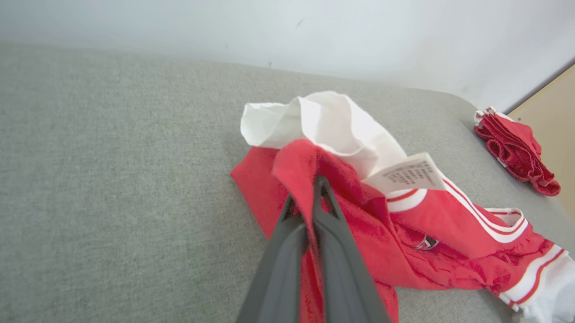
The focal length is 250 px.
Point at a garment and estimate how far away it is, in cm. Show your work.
Location: (513, 146)
Edge pixels: (482, 111), (559, 191)
Size in the image = √((559 − 482)² + (191 − 111)²) = 111 px
Actual size ≈ 17.7 cm
Distance = focal length × actual size / size in the image = 250 × 17.7 / 111 = 39.9 cm
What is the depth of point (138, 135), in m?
0.173
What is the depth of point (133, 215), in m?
0.140
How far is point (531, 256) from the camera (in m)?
0.225
